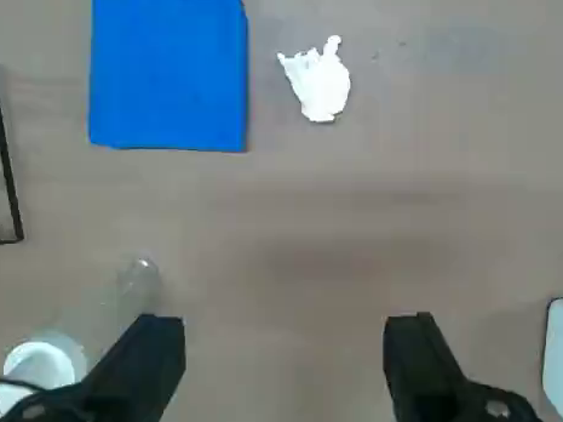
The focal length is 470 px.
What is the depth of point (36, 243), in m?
0.60
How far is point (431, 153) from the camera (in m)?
0.59
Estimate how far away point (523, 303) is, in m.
0.62
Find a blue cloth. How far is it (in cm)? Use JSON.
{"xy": [170, 64], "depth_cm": 53.8}
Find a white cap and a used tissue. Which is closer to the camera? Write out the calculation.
White cap: at (49, 359), depth ≈ 39.7 cm
Used tissue: at (316, 80), depth ≈ 54.9 cm
Depths: 39.7 < 54.9
Closer to the camera: white cap
